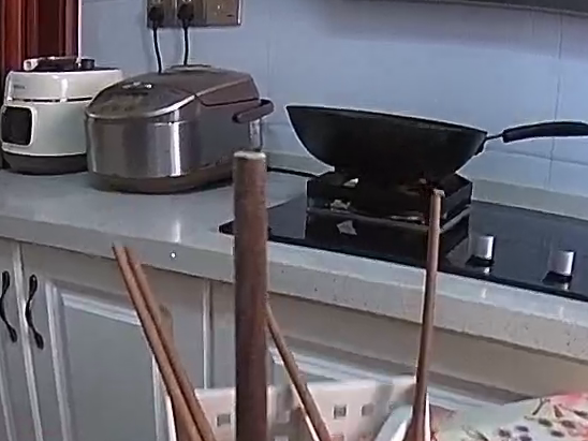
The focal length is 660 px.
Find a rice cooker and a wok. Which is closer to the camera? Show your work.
Rice cooker: at (176, 133), depth ≈ 110.8 cm
Wok: at (385, 138), depth ≈ 86.8 cm
Compare the depths: 86.8 < 110.8
Closer to the camera: wok
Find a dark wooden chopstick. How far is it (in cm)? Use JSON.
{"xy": [253, 385], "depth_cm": 11.7}
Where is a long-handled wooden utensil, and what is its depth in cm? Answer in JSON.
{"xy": [423, 364], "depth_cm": 35.8}
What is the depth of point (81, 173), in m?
1.339
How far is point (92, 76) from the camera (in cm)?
129.6
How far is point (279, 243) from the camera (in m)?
0.860
